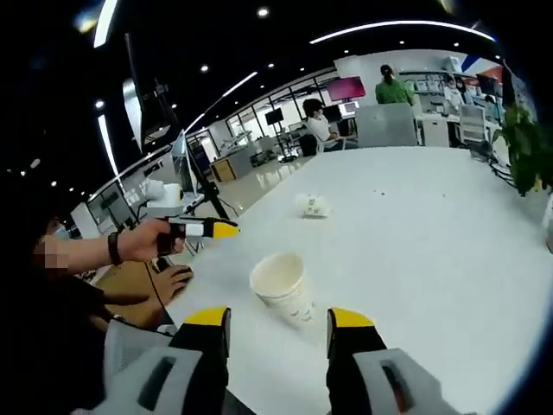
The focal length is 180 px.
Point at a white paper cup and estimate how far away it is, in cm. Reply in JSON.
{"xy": [277, 278], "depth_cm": 24.3}
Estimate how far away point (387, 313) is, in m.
0.21
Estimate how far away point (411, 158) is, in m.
0.62
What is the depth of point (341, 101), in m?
2.40
